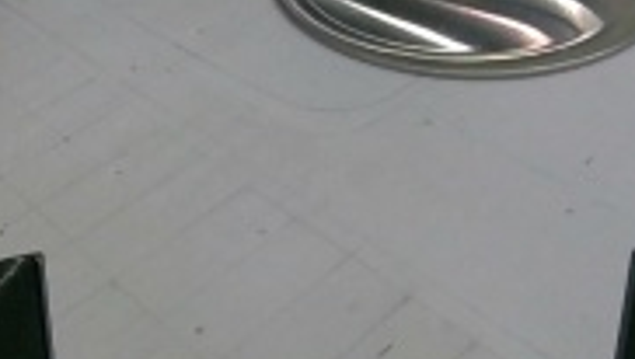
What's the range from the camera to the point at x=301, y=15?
27.5 cm

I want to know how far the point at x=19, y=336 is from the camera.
8.6 cm

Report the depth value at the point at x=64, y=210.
21.0 cm

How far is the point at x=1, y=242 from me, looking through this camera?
20.1 cm

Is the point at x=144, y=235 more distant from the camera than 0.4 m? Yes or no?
no

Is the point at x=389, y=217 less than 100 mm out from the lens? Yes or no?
no

